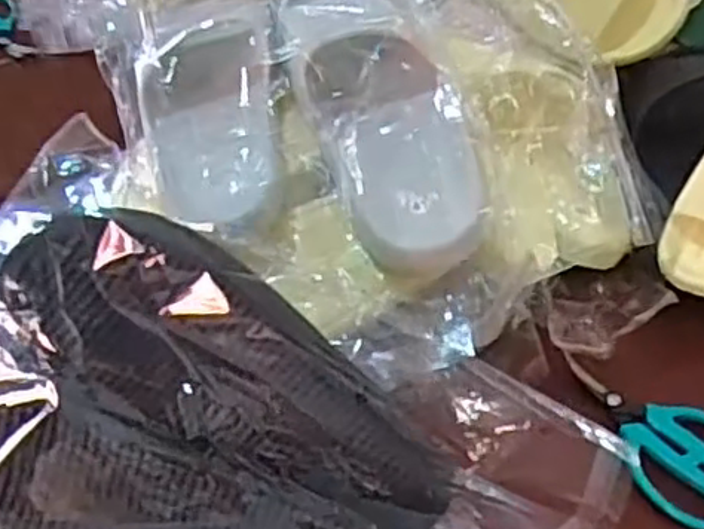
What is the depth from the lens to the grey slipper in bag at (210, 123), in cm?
61.5
